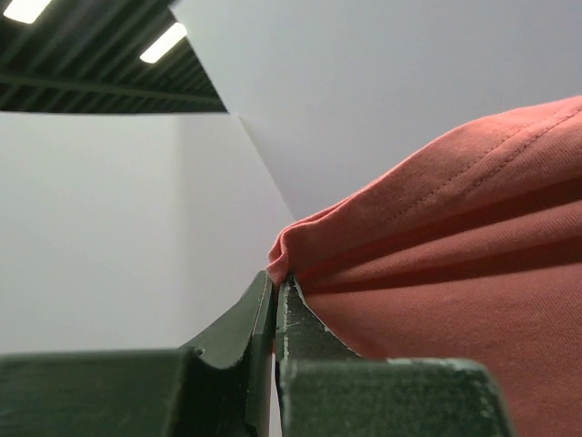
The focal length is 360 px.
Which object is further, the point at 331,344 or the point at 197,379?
the point at 331,344

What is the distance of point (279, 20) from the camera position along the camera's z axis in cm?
71.4

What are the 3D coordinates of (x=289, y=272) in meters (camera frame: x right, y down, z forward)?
(-0.003, 0.020, 0.141)

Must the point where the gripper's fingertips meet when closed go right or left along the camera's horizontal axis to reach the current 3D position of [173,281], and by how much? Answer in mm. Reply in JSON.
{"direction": "left", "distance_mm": 193}

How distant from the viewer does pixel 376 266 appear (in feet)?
0.453

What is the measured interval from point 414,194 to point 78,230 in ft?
1.756

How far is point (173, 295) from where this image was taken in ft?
1.852

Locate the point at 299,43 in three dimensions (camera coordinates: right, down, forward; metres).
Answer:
(0.005, -0.356, 0.705)

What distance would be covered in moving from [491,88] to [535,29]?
0.310 ft

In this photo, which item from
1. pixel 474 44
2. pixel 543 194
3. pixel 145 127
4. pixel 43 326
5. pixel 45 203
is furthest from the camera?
pixel 145 127

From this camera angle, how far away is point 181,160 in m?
0.677

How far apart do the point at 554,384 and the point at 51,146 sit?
65.4 centimetres

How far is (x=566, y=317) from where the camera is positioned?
4.62 inches

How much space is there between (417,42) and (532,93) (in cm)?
20.1

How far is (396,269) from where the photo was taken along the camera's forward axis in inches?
5.42

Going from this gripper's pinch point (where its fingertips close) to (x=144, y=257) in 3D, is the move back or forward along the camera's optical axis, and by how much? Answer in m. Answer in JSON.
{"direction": "forward", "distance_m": 0.412}

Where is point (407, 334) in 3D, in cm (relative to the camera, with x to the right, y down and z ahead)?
(4.1, 4.2, 13.2)

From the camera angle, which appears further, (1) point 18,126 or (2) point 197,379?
(1) point 18,126

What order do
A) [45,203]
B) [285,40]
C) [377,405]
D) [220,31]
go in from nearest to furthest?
[377,405], [45,203], [285,40], [220,31]

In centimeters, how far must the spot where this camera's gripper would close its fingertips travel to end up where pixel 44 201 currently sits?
50.7

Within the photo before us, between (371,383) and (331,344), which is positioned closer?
(371,383)

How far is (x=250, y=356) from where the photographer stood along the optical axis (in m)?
0.071

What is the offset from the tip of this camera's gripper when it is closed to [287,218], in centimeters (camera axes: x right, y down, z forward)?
(-1.2, -3.2, 64.2)

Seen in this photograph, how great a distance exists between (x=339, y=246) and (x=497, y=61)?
1.907 feet

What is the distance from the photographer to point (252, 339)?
81mm

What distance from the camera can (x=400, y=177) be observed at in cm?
12.5

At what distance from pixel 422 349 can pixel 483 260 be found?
1.58 inches
